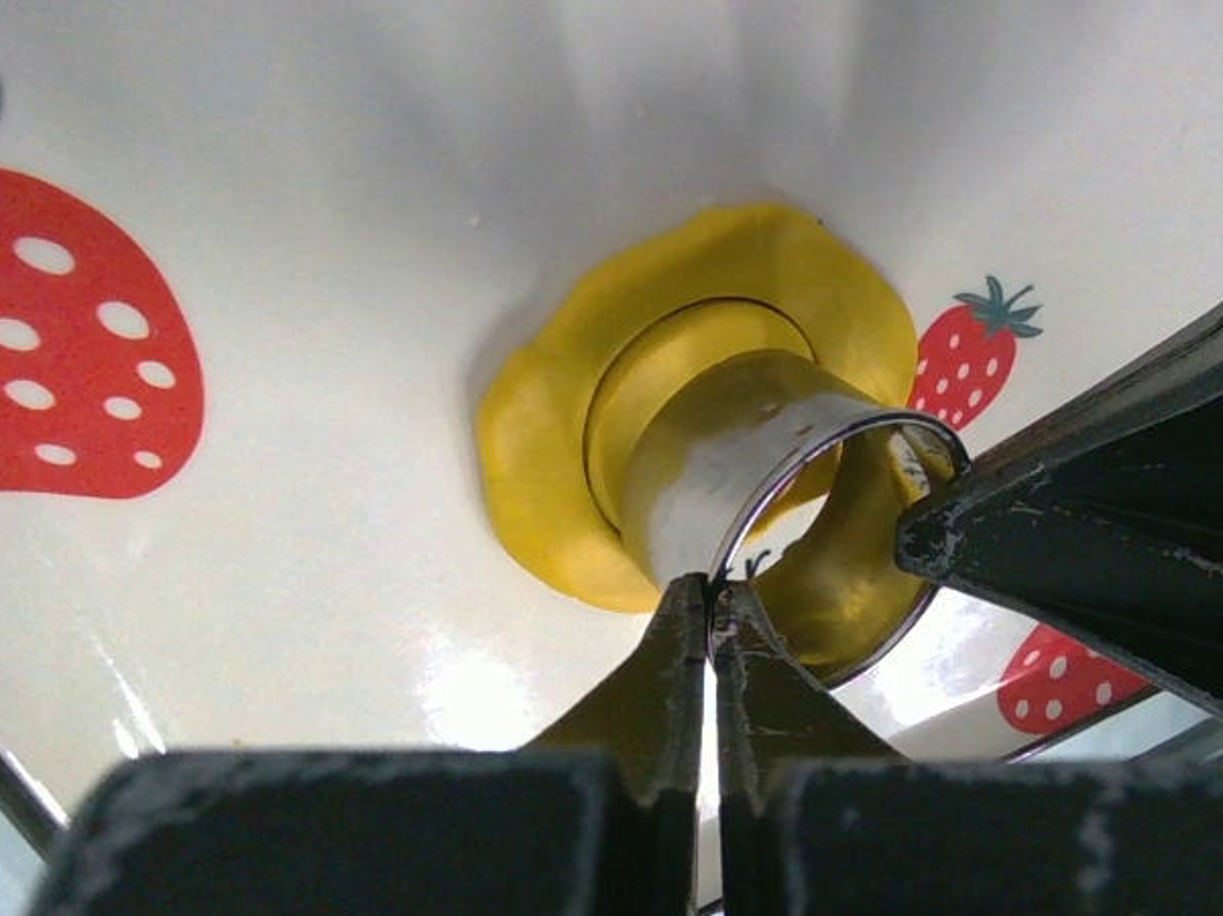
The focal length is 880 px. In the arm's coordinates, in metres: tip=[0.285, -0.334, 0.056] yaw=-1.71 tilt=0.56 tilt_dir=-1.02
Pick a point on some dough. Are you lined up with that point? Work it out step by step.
Dough: at (538, 440)
Spot straight below the gripper: (672, 546)
Error right in the picture: about -0.018 m
Error up in the picture: about 0.018 m
Picture right, in the arm's axes = (cos(yaw), sin(yaw)) = (cos(-1.71), sin(-1.71)) = (-0.139, -0.990)
Picture up, in the arm's axes = (-sin(yaw), cos(yaw)) = (0.990, -0.139)
Move = error right * picture right + error up * picture up = -0.018 * (-0.139, -0.990) + 0.018 * (0.990, -0.139) = (0.020, 0.015) m
Goal = tip + move = (0.285, -0.334) + (0.020, 0.015) = (0.305, -0.319) m
Distance to move = sqrt(0.020^2 + 0.015^2) = 0.025 m
Lined up (within 0.02 m)? 0.025 >= 0.02, so no
